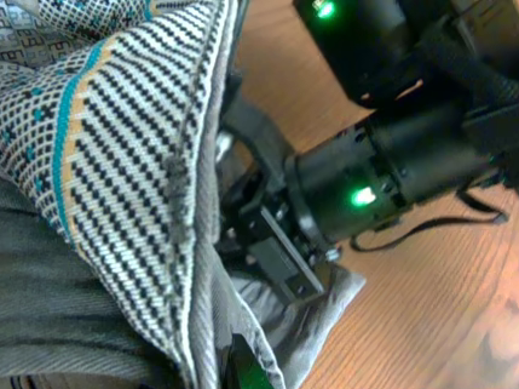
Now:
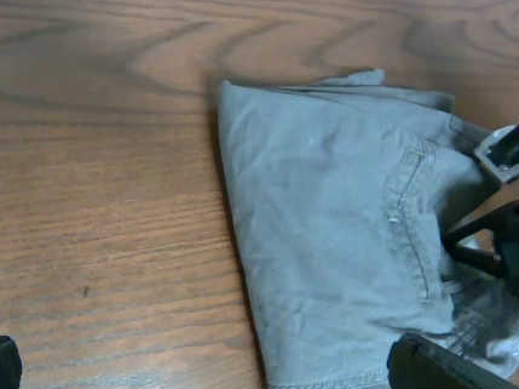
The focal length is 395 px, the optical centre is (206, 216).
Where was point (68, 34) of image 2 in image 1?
out of view
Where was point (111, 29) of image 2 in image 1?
out of view
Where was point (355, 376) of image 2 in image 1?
out of view
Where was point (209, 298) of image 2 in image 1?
out of view
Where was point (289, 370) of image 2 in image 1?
out of view
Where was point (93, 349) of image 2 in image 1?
out of view
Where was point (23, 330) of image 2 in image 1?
out of view
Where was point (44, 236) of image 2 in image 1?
out of view
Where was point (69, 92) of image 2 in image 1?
out of view
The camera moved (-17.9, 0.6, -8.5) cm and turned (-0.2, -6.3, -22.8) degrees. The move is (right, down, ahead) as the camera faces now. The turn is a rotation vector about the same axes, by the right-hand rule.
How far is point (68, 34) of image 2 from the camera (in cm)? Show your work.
Same point in image 1: out of view, so can't triangulate
Depth ≈ 31.3 cm
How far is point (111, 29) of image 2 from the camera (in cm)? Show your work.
Same point in image 1: out of view, so can't triangulate
Depth ≈ 32.6 cm
